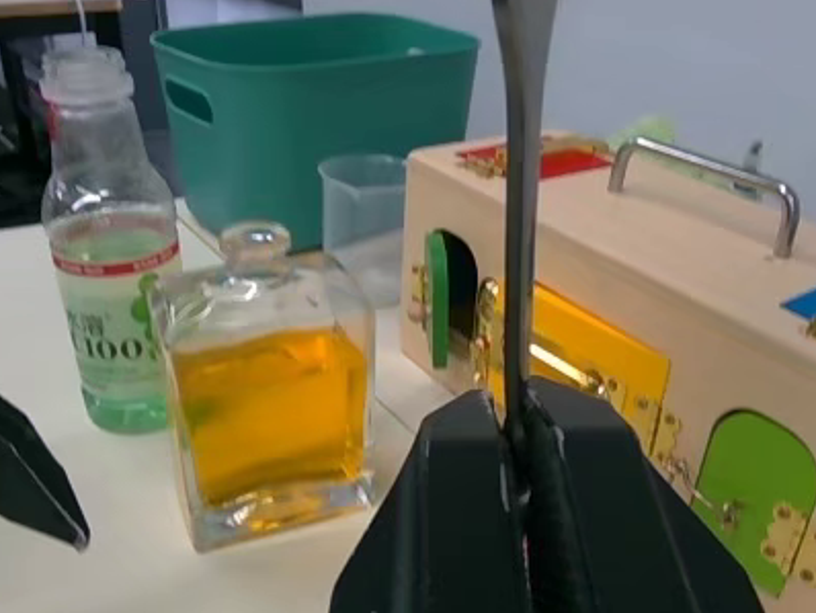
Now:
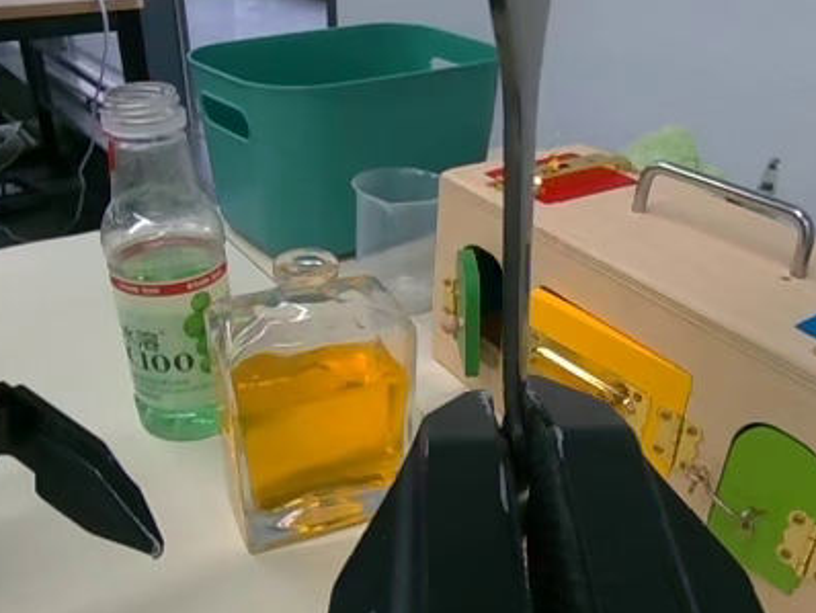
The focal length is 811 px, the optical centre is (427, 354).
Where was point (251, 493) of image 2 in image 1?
[197, 486]
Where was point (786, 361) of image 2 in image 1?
[771, 342]
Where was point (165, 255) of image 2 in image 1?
[112, 235]
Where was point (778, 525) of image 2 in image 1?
[762, 520]
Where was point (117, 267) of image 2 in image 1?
[60, 246]
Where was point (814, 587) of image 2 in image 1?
[801, 586]
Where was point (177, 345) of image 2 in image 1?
[123, 330]
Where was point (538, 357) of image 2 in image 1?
hidden
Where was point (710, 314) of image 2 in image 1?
[689, 293]
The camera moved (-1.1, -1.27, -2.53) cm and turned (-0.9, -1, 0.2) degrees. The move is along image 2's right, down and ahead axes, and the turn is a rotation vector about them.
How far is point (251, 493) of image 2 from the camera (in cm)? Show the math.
Match in image 1: (197, 486)
Lens distortion: small
With the camera's turn undone = (197, 486) rotated by (0.9, 1, -0.2) degrees = (213, 473)
Shift in x = 213 - 251 = -38 px
Pixels from centre = 213 - 427 = -214 px
Depth = (focal length * move right - pixels from centre * move ahead) / shift = (811 * (-1.1) - (-214) * (-2.53)) / (-38) = (-892.1 - 541.42) / (-38) = -1433.52 / (-38) = 37.7 cm
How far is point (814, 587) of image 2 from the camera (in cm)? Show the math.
Match in image 1: (801, 586)
Lens distortion: small
With the camera's turn undone = (801, 586) rotated by (0.9, 1, -0.2) degrees = (817, 573)
Shift in y = 573 - 587 = -14 px
Pixels from centre = 573 - 354 = 219 px
Depth = (focal length * move down - pixels from centre * move ahead) / shift = (811 * (-1.27) - 219 * (-2.53)) / (-14) = (-1029.97 - (-554.07)) / (-14) = -475.9 / (-14) = 34.0 cm
